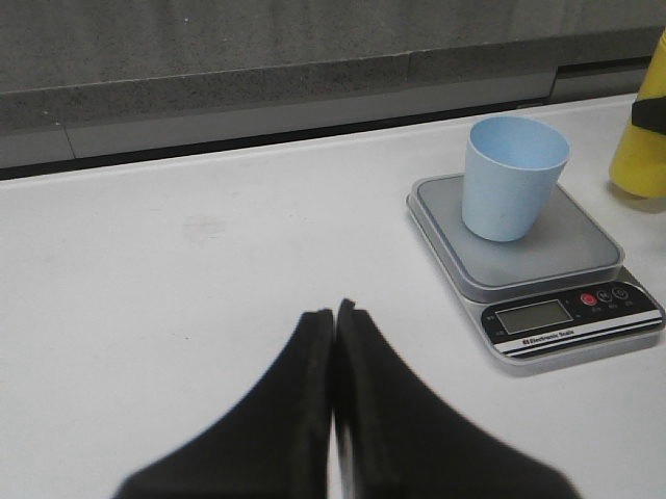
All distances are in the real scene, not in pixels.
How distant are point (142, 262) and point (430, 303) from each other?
254 mm

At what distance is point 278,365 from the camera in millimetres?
93

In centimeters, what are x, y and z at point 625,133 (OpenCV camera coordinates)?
(27.6, -8.8, 48.7)

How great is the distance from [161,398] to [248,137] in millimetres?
334

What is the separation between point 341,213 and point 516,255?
0.172 m

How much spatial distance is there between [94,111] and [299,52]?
0.729ft

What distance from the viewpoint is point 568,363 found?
0.380 m

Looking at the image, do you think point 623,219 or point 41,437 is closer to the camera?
point 41,437

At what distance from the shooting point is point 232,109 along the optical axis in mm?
570

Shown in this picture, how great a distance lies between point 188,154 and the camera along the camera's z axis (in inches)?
23.35

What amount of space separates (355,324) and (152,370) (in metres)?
0.304

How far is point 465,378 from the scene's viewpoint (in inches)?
14.57

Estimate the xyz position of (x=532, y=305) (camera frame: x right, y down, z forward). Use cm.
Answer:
(15.4, 6.1, 39.9)

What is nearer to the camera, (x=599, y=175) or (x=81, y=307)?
(x=81, y=307)

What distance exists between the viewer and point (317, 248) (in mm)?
470

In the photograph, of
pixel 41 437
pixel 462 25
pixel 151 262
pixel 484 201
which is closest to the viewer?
pixel 41 437

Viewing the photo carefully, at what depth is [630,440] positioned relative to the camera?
1.107ft

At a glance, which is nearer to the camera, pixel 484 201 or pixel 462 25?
pixel 484 201

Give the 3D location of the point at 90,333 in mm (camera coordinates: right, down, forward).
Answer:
(-188, 82, 396)

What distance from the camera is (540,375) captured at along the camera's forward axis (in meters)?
0.373

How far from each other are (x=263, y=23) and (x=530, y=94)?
0.359 m

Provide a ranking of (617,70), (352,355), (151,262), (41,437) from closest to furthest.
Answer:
(352,355)
(41,437)
(151,262)
(617,70)

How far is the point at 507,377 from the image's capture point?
0.371 meters
